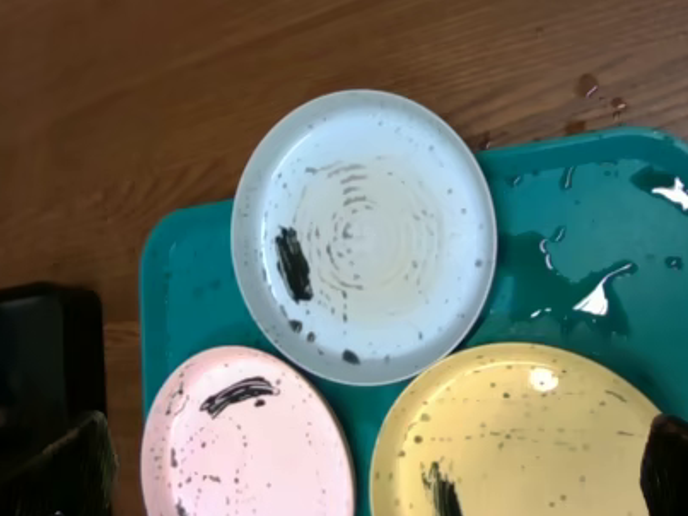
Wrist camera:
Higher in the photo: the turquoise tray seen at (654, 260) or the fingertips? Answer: the turquoise tray seen at (654, 260)
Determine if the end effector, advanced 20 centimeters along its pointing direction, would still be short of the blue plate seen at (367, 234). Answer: yes
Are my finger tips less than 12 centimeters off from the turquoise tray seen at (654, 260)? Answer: no
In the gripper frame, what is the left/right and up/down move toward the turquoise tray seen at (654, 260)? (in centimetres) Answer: right: 15.2, then down: 6.5
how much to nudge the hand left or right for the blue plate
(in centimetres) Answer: left: 0.7
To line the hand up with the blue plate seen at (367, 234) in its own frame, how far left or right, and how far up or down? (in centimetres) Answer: left: 0.7, then down: 7.8
